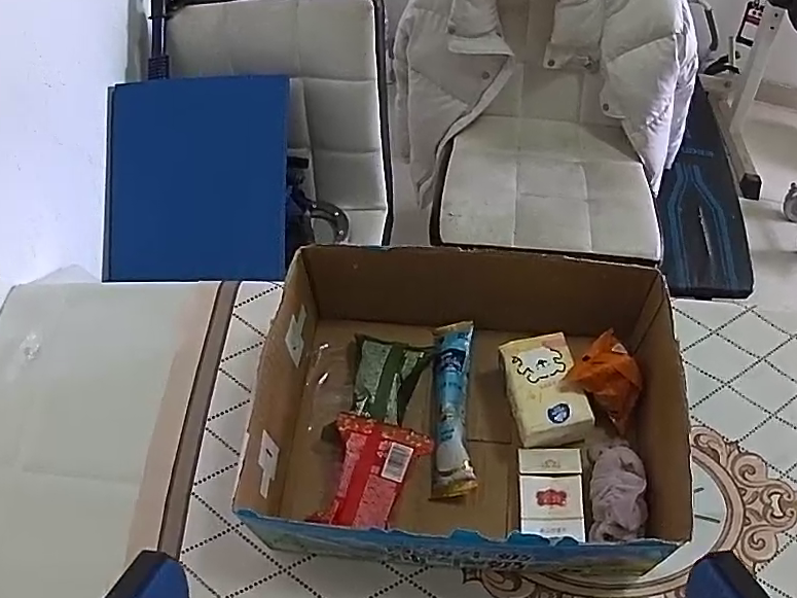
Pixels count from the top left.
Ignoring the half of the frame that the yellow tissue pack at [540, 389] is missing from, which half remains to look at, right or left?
right

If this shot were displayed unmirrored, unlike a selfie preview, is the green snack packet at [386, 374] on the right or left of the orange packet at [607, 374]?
left

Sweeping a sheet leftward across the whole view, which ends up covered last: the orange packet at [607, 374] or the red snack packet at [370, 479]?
the red snack packet

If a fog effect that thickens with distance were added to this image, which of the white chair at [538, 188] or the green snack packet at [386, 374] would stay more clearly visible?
the green snack packet

